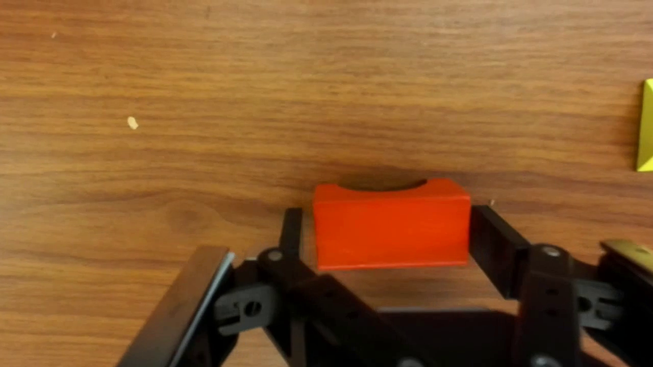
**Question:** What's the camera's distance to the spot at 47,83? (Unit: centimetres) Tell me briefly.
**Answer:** The estimated depth of the spot at 47,83 from the camera is 17.0 cm.

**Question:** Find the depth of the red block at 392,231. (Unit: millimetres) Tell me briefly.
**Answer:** Looking through the camera, the red block at 392,231 is about 150 mm away.

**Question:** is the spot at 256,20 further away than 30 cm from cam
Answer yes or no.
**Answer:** no

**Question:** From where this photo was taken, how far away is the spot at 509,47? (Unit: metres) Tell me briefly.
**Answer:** Looking through the camera, the spot at 509,47 is about 0.157 m away.

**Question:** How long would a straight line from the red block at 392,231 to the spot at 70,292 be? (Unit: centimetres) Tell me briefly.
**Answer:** The straight-line distance between the red block at 392,231 and the spot at 70,292 is 16.7 cm.

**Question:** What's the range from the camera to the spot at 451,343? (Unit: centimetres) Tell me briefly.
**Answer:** Looking through the camera, the spot at 451,343 is about 8.5 cm away.

